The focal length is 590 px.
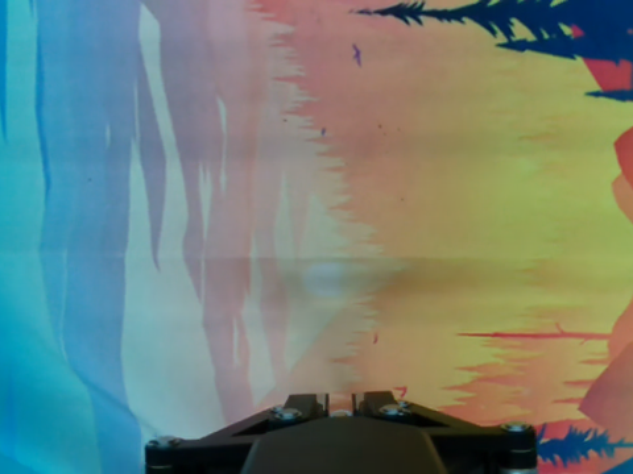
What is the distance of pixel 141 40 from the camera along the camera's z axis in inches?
9.42

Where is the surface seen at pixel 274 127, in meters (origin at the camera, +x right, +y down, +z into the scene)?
(-0.017, -0.045, 0.248)

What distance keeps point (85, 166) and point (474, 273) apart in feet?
0.567

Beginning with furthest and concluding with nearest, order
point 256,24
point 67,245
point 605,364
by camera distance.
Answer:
point 605,364 > point 67,245 > point 256,24

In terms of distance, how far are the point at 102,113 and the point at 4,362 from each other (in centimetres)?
12.0

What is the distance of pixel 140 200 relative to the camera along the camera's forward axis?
0.254 m

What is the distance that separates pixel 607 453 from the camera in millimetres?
295

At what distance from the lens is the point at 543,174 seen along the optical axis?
0.254 m

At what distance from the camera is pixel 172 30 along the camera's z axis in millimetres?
238

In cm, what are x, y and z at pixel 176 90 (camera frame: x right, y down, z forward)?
(-5.6, -5.9, 24.4)

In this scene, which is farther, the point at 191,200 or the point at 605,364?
the point at 605,364

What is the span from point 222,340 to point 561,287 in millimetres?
156

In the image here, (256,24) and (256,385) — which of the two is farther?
(256,385)

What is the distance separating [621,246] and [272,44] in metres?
0.177

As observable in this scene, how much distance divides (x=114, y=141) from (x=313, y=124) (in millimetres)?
81

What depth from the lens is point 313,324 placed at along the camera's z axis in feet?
0.884

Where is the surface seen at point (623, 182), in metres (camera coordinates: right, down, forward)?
(0.134, -0.024, 0.256)

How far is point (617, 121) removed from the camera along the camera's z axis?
0.249 metres

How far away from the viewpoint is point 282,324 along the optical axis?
269mm

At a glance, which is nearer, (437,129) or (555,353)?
(437,129)

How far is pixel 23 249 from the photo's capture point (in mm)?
259

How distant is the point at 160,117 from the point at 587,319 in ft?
0.692

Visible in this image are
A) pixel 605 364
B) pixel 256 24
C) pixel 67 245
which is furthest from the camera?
pixel 605 364
